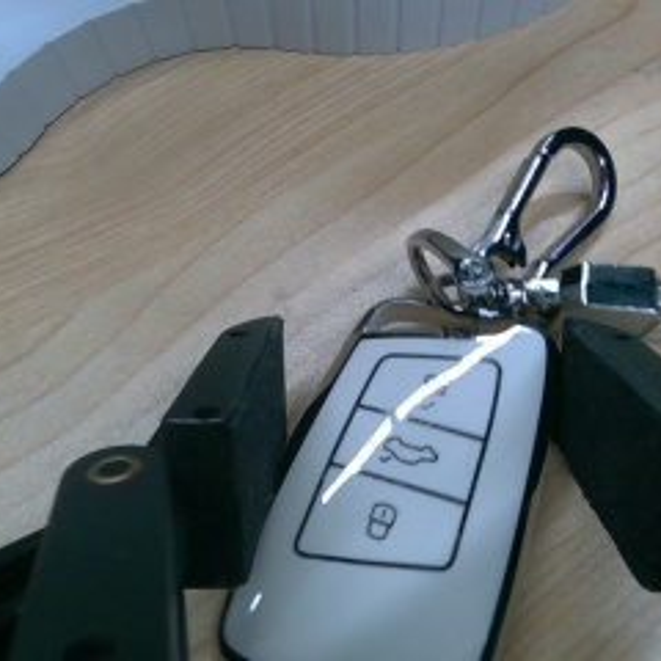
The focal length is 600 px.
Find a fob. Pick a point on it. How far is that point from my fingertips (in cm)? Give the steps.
Where the fingertips would meet: at (414, 370), depth ~ 11.4 cm
Fob: at (381, 576), depth ~ 7.5 cm
Forward = object depth - fingertip depth = 7.5 - 11.4 = -3.9 cm
Right of the fingertips ~ -0.7 cm
Down from the fingertips ~ 2.3 cm
Distance = sqrt(forward**2 + right**2 + down**2) = sqrt((-3.9)**2 + (-0.7)**2 + 2.3**2) = 4.6 cm
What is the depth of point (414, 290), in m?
0.115
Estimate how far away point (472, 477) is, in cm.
8.1
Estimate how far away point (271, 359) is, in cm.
8.8
